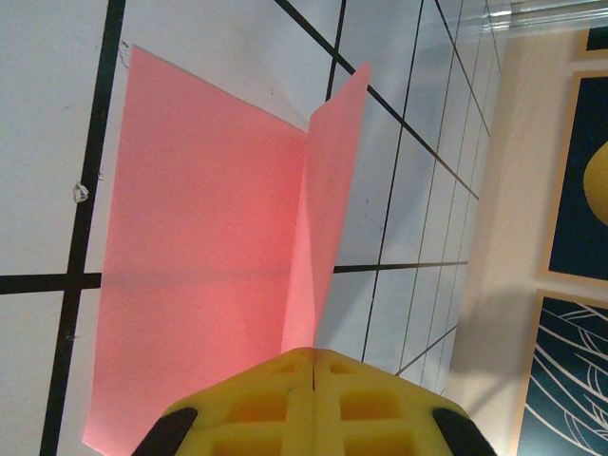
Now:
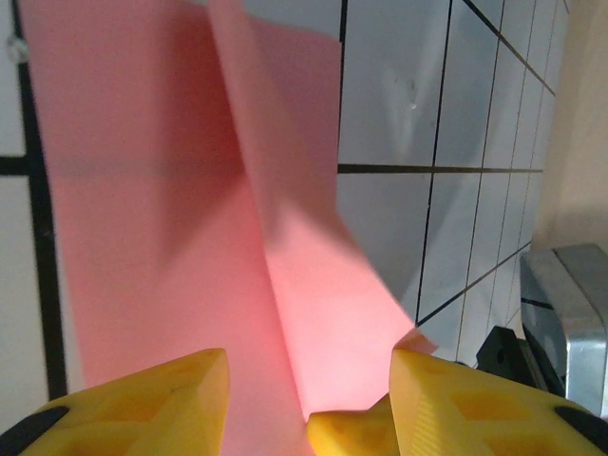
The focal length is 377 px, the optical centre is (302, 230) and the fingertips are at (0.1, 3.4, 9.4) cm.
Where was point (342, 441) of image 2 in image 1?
out of view
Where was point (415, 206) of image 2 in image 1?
[361, 298]
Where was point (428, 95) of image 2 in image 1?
[378, 206]
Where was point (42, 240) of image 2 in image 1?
[62, 344]
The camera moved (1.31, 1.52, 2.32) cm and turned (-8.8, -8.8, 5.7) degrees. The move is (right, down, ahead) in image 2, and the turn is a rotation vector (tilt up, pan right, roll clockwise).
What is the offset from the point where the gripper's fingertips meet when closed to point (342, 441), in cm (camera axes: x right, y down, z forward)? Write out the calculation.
Same point in image 1: out of view, so can't triangulate
Estimated depth ≈ 14.3 cm
Right of the camera = (x - centre x) × depth / focal length = (342 - 302) × 14.3 / 377 = 1.5 cm
Down from the camera = (y - centre y) × depth / focal length = (441 - 230) × 14.3 / 377 = 8.0 cm
Offset = (right, down, depth) - fingertips = (1.5, 8.0, 14.3) - (0.1, 3.4, 9.4) = (1.4, 4.6, 4.9) cm
Between the fingers? no
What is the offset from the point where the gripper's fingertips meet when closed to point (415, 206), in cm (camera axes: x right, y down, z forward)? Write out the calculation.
Same point in image 1: (361, 298)
Lens distortion: small
With the camera's turn undone = (361, 298) rotated by (8.8, 8.8, -5.7) degrees = (425, 232)
Shift in y = 232 - 206 = 26 px
Pixels from centre = 232 - 230 = 2 px
Depth = (focal length × move down - pixels from centre × move ahead) / shift = (377 × 1.52 - 2 × 2.32) / 26 = (573.04 - 4.64) / 26 = 568.4 / 26 = 21.9 cm
Right of the camera = (x - centre x) × depth / focal length = (415 - 302) × 21.9 / 377 = 6.6 cm
Down from the camera = (y - centre y) × depth / focal length = (206 - 230) × 21.9 / 377 = -1.4 cm
Offset = (right, down, depth) - fingertips = (6.6, -1.4, 21.9) - (0.1, 3.4, 9.4) = (6.5, -4.8, 12.5) cm
Between the fingers? no
